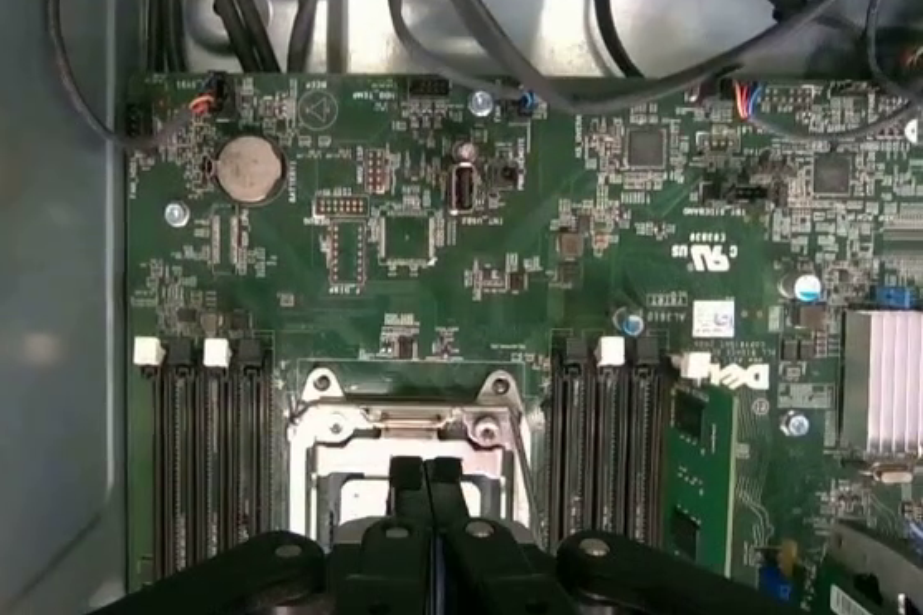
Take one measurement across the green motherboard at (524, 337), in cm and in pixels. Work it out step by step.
Physical span ≈ 22.5 cm
Opposite edges: (130, 327), (846, 346)
Span in the image = √((846 − 130)² + (346 − 327)²) = 716 px
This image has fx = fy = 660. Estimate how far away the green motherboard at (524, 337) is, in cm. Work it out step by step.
Depth = focal length × physical span / span in the image = 660 × 22.5 / 716 = 20.7 cm
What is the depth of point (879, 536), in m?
0.175
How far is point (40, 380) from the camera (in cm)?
16.4
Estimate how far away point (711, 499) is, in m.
0.178
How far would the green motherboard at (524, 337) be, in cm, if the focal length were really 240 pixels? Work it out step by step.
Depth = focal length × physical span / span in the image = 240 × 22.5 / 716 = 7.5 cm
